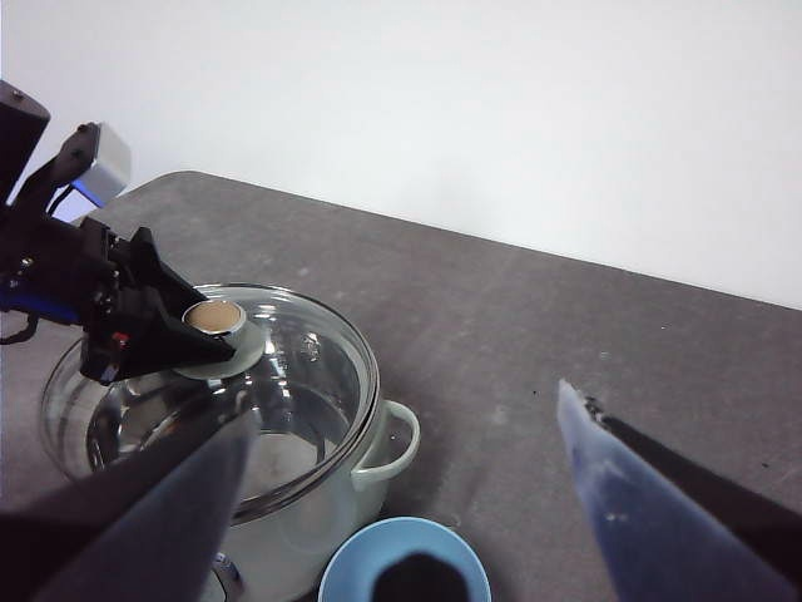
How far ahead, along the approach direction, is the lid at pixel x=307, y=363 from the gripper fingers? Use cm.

34.2 cm.

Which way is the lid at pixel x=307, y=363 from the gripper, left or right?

Left.

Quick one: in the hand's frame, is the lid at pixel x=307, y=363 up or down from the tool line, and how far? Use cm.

Down 16.7 cm.

